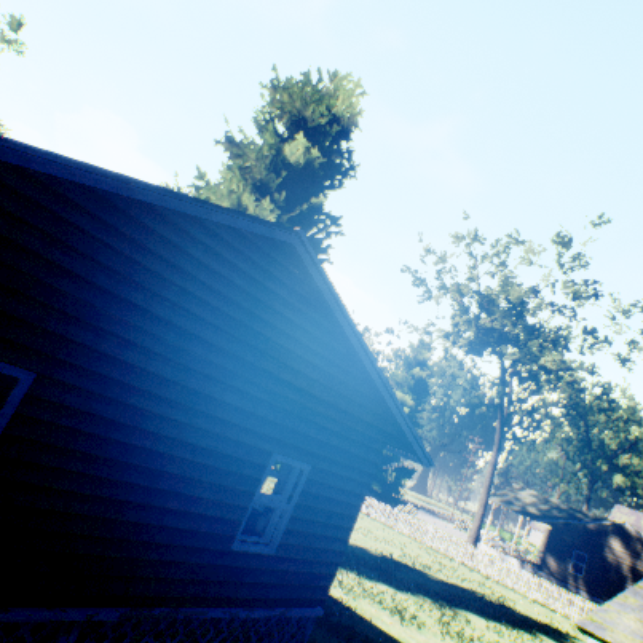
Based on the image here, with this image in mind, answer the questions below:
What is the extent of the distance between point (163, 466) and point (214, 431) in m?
0.84

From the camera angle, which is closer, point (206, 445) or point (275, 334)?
point (206, 445)

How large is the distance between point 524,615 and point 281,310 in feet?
79.1

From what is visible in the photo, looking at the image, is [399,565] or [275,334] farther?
[399,565]

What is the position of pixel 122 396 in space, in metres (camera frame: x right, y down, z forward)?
(-2.48, 0.94, 6.96)

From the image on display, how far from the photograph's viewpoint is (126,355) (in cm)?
691

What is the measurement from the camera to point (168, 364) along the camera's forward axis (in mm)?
7329

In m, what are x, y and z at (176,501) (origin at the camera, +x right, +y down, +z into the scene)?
(-2.02, 2.57, 7.80)

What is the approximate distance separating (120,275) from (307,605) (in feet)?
24.2

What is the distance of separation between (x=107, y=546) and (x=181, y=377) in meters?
2.29

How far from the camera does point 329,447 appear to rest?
9.95 metres

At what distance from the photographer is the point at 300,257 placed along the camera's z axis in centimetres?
798

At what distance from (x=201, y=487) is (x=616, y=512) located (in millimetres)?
81963

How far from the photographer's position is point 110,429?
694 cm

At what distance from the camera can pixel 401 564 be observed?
80.7 ft

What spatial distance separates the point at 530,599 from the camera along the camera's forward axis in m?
29.9

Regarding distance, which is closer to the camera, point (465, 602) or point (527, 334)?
point (465, 602)

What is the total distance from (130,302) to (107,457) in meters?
1.98

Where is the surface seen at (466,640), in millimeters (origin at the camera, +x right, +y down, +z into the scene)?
(4755, 10301, 16488)

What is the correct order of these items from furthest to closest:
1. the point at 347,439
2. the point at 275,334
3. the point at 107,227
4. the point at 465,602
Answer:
the point at 465,602 → the point at 347,439 → the point at 275,334 → the point at 107,227

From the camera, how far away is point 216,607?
8657mm

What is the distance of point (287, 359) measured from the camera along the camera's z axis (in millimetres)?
8837

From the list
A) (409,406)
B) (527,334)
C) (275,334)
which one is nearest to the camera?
(275,334)
